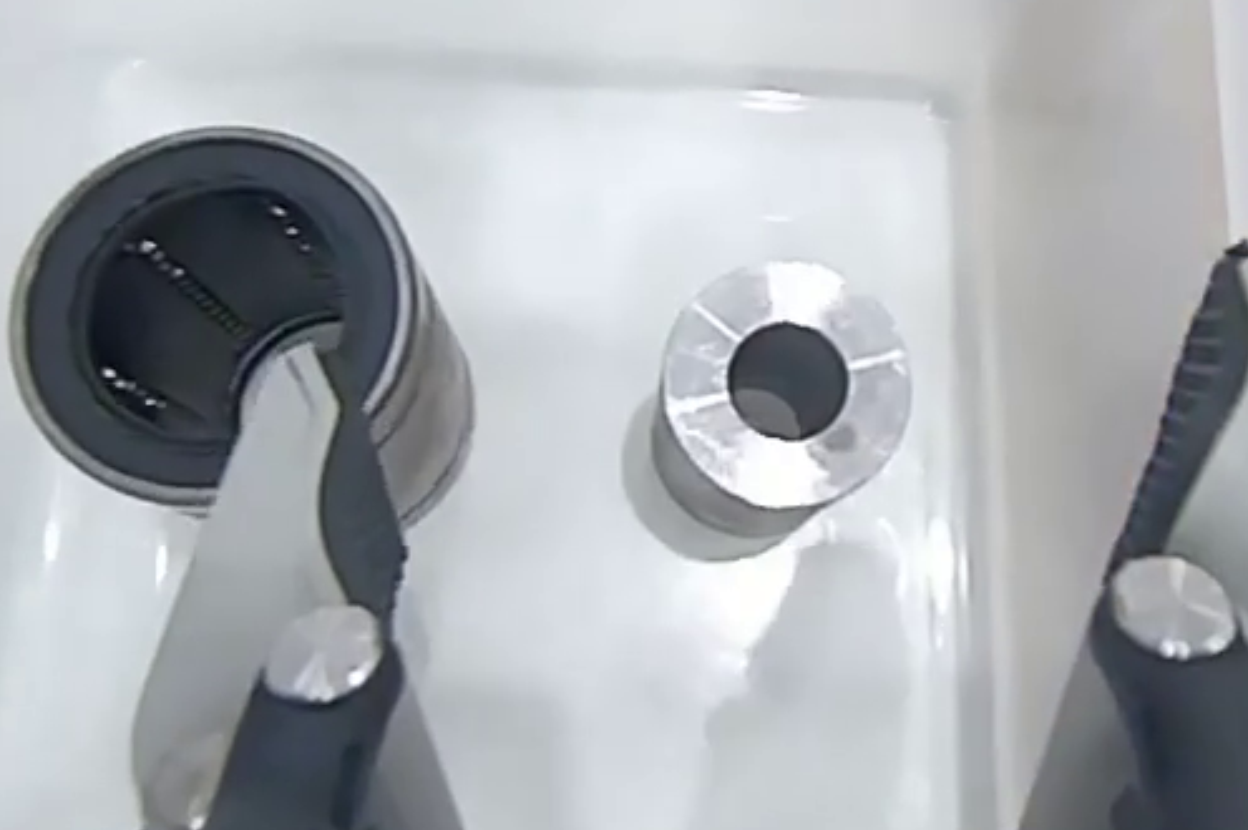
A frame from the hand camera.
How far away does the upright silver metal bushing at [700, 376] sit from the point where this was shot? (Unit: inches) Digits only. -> 7.1
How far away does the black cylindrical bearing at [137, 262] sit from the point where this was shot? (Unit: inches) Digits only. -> 6.5
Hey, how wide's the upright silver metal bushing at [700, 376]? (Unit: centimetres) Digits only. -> 3.7
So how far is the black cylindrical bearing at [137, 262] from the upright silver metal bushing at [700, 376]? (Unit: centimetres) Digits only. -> 7.9
